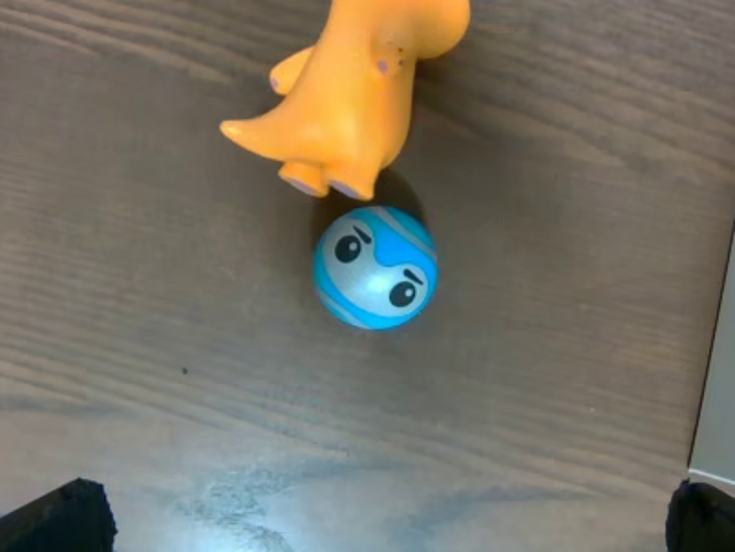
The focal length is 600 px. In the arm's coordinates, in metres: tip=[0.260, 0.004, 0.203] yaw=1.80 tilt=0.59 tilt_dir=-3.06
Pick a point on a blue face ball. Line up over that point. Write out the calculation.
Blue face ball: pixel (375, 273)
Going straight down, the gripper lands at: (338, 419)
Gap right in the picture ~ 0.014 m
Gap up in the picture ~ 0.067 m
Picture right, in the arm's axes = (cos(yaw), sin(yaw)) = (cos(1.80), sin(1.80)) = (-0.227, 0.974)
Picture up, in the arm's axes = (-sin(yaw), cos(yaw)) = (-0.974, -0.227)
Move = gap right * picture right + gap up * picture up = 0.014 * (-0.227, 0.974) + 0.067 * (-0.974, -0.227) = (-0.068, -0.002) m
Target = tip + move = (0.260, 0.004) + (-0.068, -0.002) = (0.192, 0.002) m
Distance to move = sqrt((-0.068)**2 + (-0.002)**2) = 0.068 m
Lined up already (within 0.02 m)? 0.068 >= 0.02, so no
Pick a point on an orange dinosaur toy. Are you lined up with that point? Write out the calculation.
Orange dinosaur toy: pixel (331, 130)
Going straight down, the gripper lands at: (338, 419)
Gap right in the picture ~ -0.008 m
Gap up in the picture ~ 0.130 m
Picture right, in the arm's axes = (cos(yaw), sin(yaw)) = (cos(1.80), sin(1.80)) = (-0.227, 0.974)
Picture up, in the arm's axes = (-sin(yaw), cos(yaw)) = (-0.974, -0.227)
Move = gap right * picture right + gap up * picture up = -0.008 * (-0.227, 0.974) + 0.130 * (-0.974, -0.227) = (-0.125, -0.037) m
Target = tip + move = (0.260, 0.004) + (-0.125, -0.037) = (0.135, -0.033) m
Distance to move = sqrt((-0.125)**2 + (-0.037)**2) = 0.130 m
Lined up (within 0.02 m)? 0.130 >= 0.02, so no
